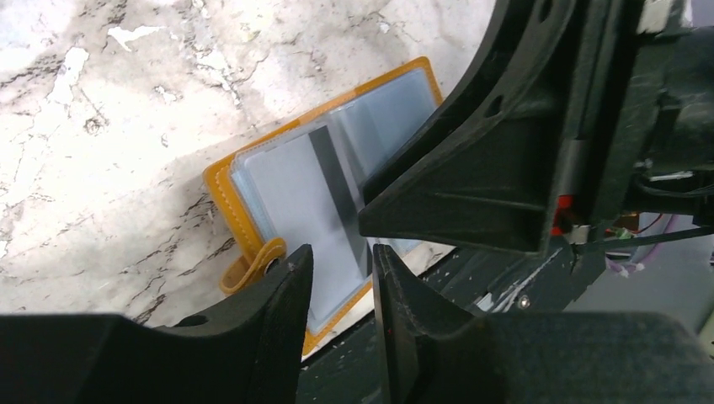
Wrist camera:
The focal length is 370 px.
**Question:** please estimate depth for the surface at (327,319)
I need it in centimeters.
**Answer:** 18.4cm

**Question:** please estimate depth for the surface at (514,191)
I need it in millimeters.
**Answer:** 148mm

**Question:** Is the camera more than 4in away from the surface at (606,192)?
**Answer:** yep

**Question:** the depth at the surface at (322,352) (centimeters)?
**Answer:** 20.8cm

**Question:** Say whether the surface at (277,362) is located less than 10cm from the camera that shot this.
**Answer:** yep

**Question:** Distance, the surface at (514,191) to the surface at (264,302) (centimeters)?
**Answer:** 10.9cm

